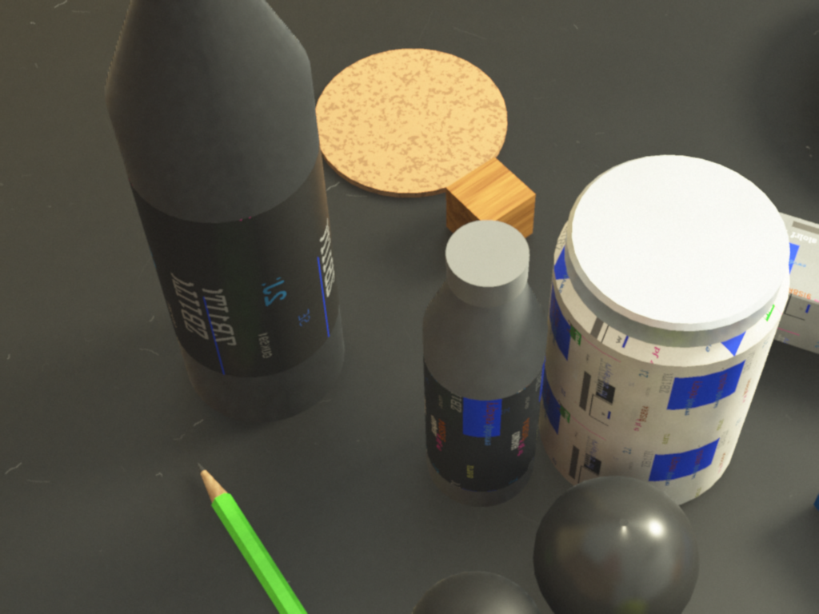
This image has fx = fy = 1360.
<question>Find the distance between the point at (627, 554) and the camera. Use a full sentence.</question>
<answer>The photo places the point at (627, 554) at a depth of 52.1 cm.</answer>
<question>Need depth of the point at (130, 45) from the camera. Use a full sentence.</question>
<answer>The point at (130, 45) is at a depth of 46.8 cm.</answer>
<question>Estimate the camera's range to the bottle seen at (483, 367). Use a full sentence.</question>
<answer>Along the camera's viewing axis, the bottle seen at (483, 367) is 51.2 cm out.</answer>
